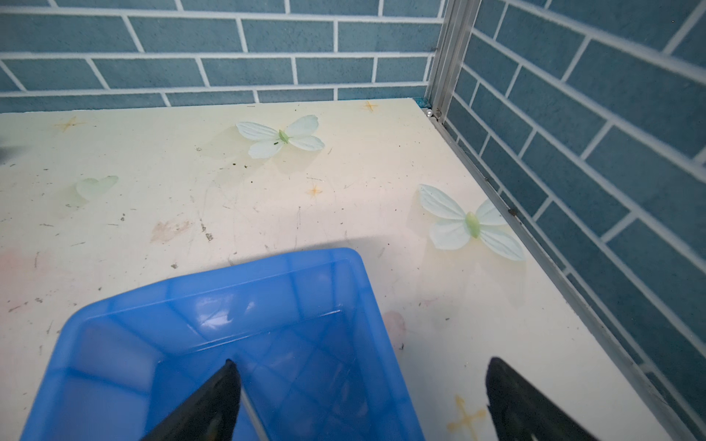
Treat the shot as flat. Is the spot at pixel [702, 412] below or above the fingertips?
below

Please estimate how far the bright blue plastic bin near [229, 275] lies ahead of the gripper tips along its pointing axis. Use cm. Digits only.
4.3

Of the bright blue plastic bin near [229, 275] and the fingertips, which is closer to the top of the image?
the bright blue plastic bin near [229, 275]

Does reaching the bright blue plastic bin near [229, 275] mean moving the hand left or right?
left

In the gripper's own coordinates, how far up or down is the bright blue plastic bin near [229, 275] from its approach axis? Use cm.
up by 1.0

